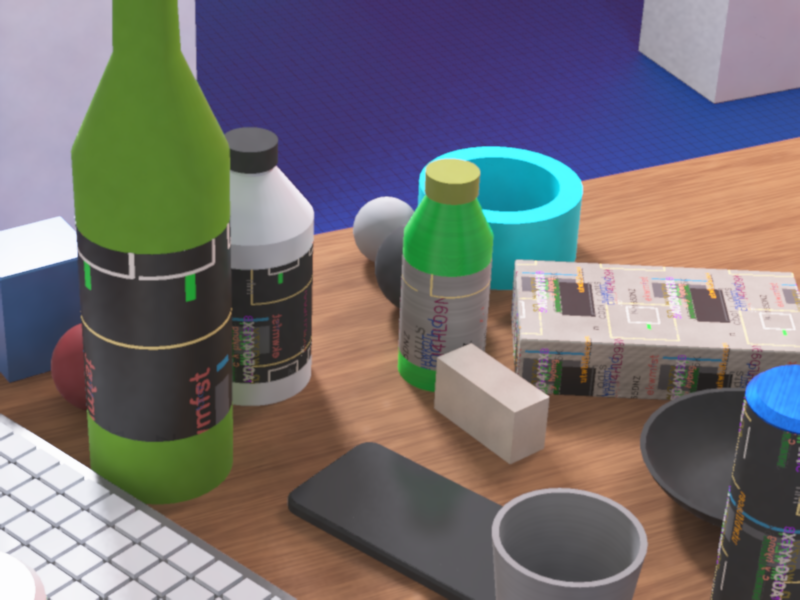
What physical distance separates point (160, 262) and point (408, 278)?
18.9 cm

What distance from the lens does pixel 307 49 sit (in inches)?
115.24

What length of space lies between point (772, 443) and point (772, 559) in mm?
62

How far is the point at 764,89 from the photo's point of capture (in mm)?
2836

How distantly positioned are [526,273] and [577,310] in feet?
0.160

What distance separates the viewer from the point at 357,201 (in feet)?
8.153

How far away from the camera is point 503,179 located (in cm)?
118.0

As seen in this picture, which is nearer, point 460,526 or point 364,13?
point 460,526

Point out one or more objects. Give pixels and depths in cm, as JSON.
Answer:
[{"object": "bottle", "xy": [444, 272], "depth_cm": 97.8}, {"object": "box", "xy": [649, 328], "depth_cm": 101.8}]

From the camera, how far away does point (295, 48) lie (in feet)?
9.609

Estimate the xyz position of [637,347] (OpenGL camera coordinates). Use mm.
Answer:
(134, -27, -1003)

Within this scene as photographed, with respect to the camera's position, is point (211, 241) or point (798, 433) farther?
point (211, 241)

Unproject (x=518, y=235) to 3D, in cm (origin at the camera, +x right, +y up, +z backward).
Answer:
(7.3, 4.0, -110.0)

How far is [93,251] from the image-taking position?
0.854m

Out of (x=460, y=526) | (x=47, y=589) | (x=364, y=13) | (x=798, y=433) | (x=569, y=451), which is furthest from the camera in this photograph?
(x=364, y=13)

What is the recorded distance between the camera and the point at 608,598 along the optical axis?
29.71 inches

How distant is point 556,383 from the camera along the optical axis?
1.017 meters

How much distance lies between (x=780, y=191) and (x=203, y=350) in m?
0.527
